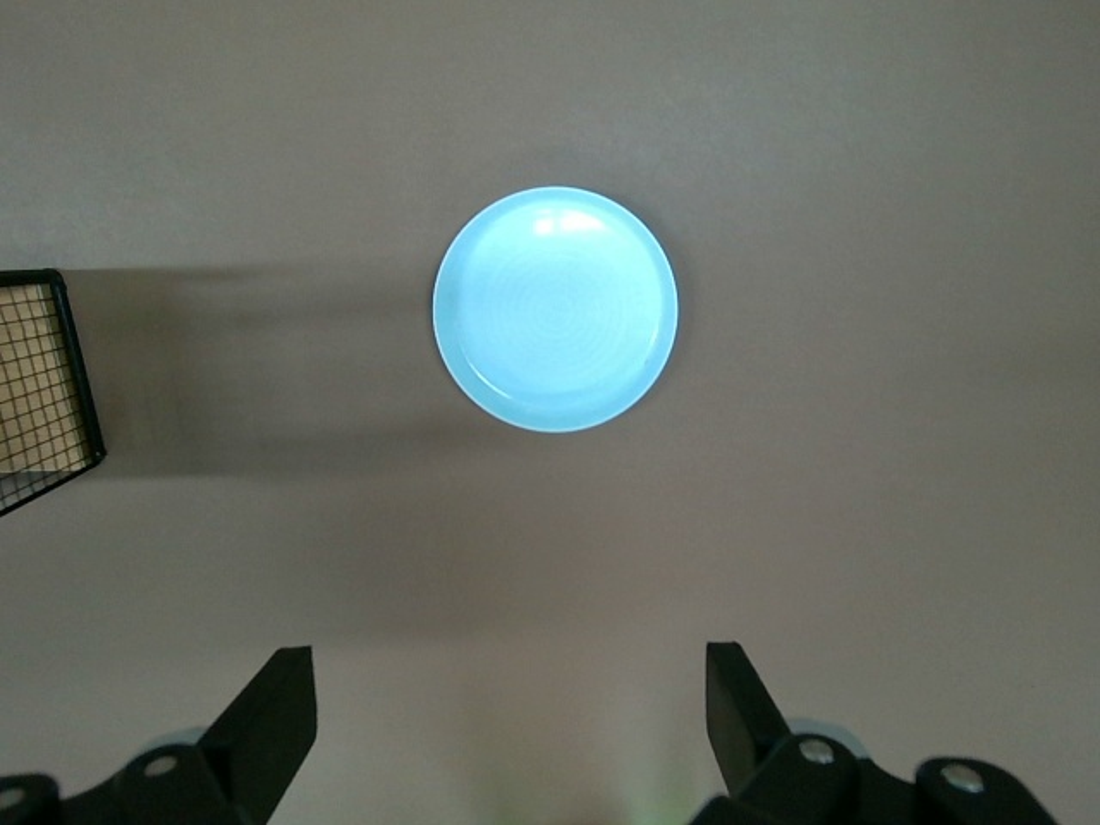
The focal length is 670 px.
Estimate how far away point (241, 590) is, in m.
0.593
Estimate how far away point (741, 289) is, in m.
0.516
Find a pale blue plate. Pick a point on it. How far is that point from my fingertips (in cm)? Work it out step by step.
Where the fingertips would meet: pixel (510, 657), depth ≈ 16.4 cm
Pale blue plate: pixel (556, 287), depth ≈ 51.4 cm
Ahead = object depth − fingertip depth = 51.4 − 16.4 = 35.0 cm
Right of the fingertips ≈ 1.2 cm
Down from the fingertips ≈ -15.8 cm
Distance = √(ahead² + right² + down²) = √(35.0² + 1.2² + (-15.8)²) = 38.4 cm
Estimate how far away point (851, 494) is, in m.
0.562
